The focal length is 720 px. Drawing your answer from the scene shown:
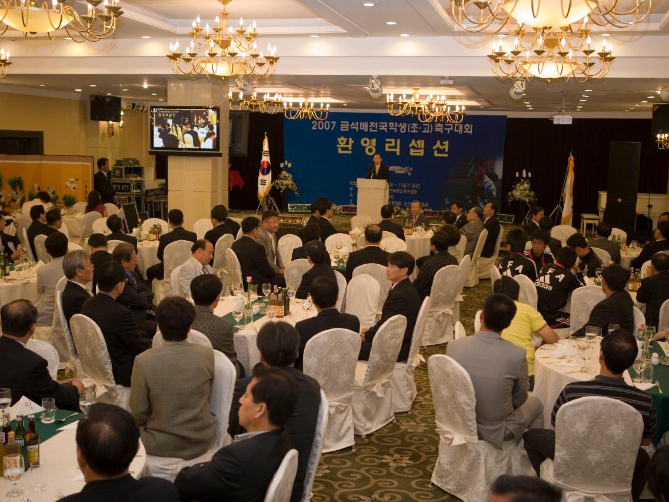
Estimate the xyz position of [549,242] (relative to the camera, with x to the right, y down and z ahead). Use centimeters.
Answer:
(278, -11, 926)

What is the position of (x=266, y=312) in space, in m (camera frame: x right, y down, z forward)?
(-0.55, 0.49, 5.79)

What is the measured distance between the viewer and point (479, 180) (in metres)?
20.9

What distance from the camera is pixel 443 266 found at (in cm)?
754

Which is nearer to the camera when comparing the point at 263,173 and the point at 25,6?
the point at 25,6

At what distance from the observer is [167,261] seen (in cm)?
840

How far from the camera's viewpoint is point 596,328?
5.20 meters

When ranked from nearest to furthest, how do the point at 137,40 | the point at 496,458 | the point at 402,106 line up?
the point at 496,458, the point at 137,40, the point at 402,106

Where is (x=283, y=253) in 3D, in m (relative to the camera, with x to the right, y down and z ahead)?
(-0.65, 0.04, 9.27)

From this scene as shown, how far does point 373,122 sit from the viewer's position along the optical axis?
21595 millimetres

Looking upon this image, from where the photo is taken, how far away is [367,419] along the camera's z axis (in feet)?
17.8

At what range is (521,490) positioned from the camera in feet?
6.65

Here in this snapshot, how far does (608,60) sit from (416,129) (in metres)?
15.5

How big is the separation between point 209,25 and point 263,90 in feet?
22.2

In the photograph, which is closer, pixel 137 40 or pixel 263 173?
pixel 137 40

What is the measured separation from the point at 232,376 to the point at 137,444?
1501 millimetres

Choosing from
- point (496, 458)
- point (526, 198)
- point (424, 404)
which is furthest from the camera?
point (526, 198)

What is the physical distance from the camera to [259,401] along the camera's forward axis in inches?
109

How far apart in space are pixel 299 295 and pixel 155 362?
305 cm

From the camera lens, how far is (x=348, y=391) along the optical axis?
4.91 m

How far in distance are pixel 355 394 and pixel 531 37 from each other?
245 inches

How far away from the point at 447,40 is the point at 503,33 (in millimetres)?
1345

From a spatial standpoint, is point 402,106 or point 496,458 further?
point 402,106
